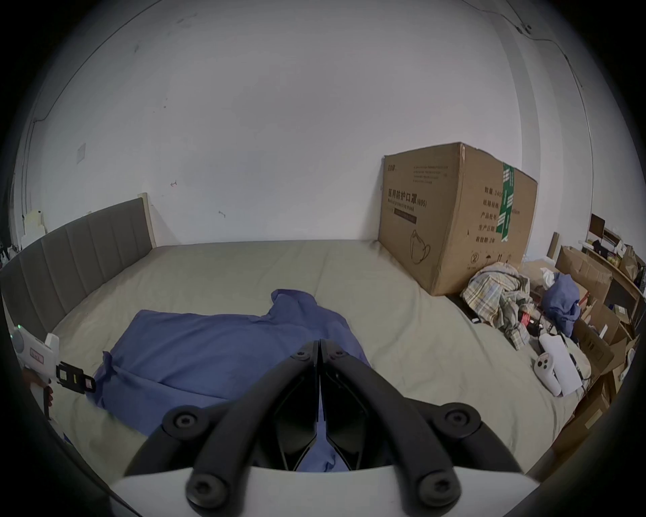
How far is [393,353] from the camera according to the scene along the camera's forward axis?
1.203ft

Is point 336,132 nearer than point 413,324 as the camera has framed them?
No

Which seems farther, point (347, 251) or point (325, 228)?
point (325, 228)

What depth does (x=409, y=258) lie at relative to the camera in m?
0.74

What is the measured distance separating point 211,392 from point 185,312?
0.956 feet

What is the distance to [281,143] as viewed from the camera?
879mm

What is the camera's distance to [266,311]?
19.39 inches

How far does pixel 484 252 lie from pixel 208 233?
1376mm

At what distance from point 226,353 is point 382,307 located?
42.4 cm

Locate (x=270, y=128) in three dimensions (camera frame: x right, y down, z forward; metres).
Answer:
(-0.279, -0.691, 0.838)

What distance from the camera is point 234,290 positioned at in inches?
22.88

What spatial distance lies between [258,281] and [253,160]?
0.68m

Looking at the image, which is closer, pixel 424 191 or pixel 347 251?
pixel 424 191

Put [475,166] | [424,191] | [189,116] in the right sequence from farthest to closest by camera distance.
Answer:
[189,116] → [424,191] → [475,166]

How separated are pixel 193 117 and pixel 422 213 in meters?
1.30

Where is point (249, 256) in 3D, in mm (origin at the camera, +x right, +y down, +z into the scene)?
(-343, -13, 845)

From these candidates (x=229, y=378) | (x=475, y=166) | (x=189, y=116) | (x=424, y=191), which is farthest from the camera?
(x=189, y=116)

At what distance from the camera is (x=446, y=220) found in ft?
1.64

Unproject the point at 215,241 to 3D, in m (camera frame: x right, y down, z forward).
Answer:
(-0.665, -0.107, 1.058)

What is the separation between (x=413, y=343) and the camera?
1.273 ft

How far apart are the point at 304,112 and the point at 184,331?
3.535 ft

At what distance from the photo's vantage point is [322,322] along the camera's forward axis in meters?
0.44

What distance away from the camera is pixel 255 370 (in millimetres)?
318
